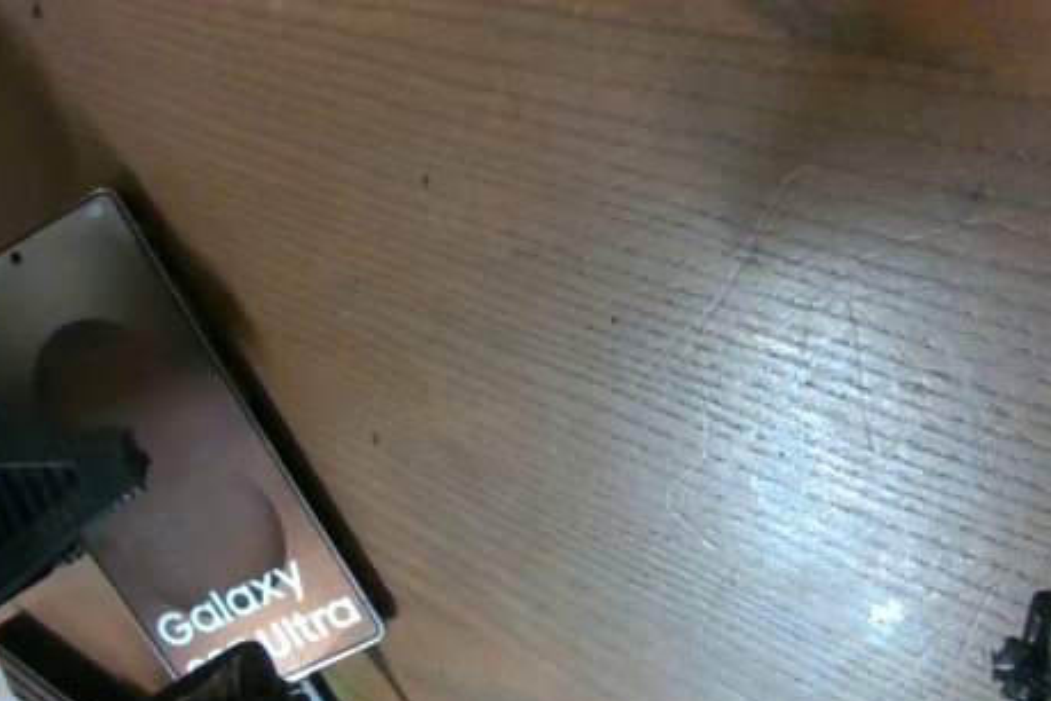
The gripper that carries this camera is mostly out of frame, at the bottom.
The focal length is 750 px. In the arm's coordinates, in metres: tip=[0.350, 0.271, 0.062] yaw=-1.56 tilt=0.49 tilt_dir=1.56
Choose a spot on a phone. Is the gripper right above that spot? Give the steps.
Phone: at (72, 333)
Going straight down, the gripper lands at: (789, 454)
Error right in the image ≈ -0.219 m
Error up in the image ≈ -0.002 m
Image right, in the arm's axes = (cos(yaw), sin(yaw)) = (cos(-1.56), sin(-1.56)) = (0.011, -1.000)
Image up, in the arm's axes = (-sin(yaw), cos(yaw)) = (1.000, 0.011)
Move = error right × image right + error up × image up = -0.219 × (0.011, -1.000) + (-0.002) × (1.000, 0.011) = (-0.004, 0.219) m
New position = tip + move = (0.350, 0.271) + (-0.004, 0.219) = (0.346, 0.490) m
Length of the move = √((-0.004)² + 0.219²) = 0.219 m
Lined up (within 0.02 m)? 0.219 ≥ 0.02, so no
